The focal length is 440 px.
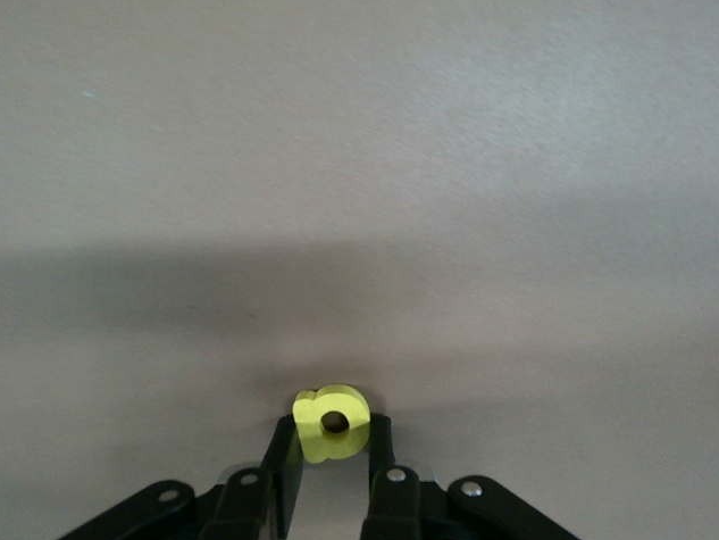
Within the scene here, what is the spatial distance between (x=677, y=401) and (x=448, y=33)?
0.153m

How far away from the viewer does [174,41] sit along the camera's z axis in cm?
13.3

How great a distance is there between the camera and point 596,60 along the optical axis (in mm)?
139

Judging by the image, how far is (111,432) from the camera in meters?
0.153

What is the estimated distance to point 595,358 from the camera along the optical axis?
0.155 meters

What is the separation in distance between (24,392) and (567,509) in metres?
0.201

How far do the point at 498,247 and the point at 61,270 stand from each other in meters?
0.144

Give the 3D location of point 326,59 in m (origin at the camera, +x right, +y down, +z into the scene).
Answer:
(-0.010, -0.065, 0.136)

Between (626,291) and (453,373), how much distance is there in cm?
6.7

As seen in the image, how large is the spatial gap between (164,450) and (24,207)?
0.305ft

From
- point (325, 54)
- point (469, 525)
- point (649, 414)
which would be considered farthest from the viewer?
point (649, 414)

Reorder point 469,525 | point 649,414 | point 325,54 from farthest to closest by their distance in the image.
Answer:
point 649,414 > point 325,54 > point 469,525

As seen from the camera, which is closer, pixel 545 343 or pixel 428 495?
pixel 428 495

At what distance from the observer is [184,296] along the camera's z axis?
14.6 centimetres

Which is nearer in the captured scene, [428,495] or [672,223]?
[428,495]

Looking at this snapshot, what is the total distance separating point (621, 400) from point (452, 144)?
0.365ft

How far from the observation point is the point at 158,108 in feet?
0.446

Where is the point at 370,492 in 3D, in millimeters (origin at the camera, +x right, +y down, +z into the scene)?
(3, 58, 112)

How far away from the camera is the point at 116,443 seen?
0.153m

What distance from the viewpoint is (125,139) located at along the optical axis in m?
0.137

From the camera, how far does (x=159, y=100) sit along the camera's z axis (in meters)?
0.136

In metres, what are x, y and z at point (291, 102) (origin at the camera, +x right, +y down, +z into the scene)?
(-0.021, -0.052, 0.137)
